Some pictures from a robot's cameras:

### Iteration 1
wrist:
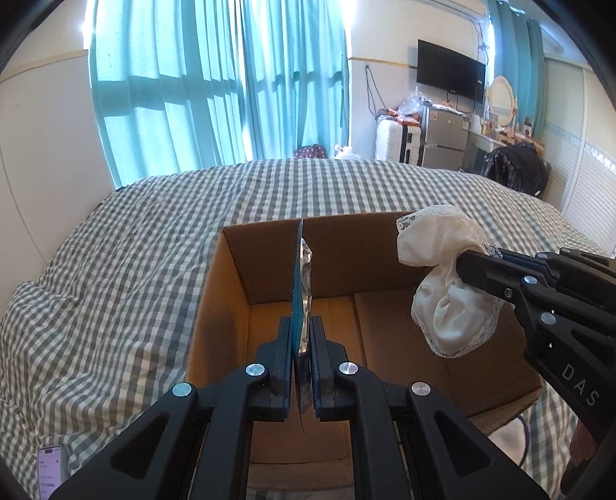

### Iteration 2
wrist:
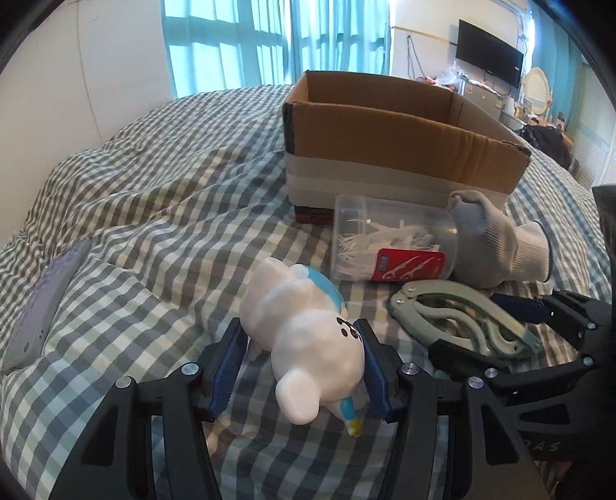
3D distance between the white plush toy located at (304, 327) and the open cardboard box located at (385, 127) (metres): 0.134
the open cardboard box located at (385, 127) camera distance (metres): 0.130
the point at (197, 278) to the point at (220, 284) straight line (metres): 0.020
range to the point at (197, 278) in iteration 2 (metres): 0.164
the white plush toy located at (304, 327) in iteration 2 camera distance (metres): 0.081
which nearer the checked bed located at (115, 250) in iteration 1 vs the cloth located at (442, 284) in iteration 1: cloth
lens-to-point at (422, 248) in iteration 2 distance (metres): 0.144
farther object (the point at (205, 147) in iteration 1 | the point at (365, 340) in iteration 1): point at (205, 147) in iteration 1
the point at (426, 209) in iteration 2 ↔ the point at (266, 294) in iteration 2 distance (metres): 0.144
